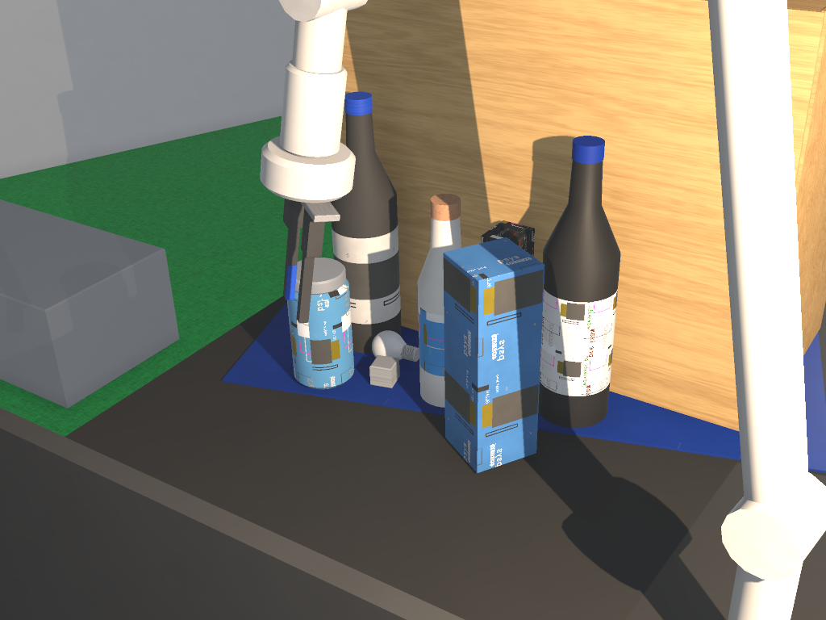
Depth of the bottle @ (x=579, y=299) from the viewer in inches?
38.5 in
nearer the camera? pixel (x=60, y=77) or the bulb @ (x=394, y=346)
the bulb @ (x=394, y=346)
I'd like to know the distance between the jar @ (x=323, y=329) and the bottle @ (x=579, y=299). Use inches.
11.1 in
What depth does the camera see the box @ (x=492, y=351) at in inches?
36.6 in
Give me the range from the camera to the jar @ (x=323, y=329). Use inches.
42.7 in
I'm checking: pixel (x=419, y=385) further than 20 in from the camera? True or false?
true
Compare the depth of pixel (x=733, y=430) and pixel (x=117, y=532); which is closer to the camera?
pixel (x=117, y=532)
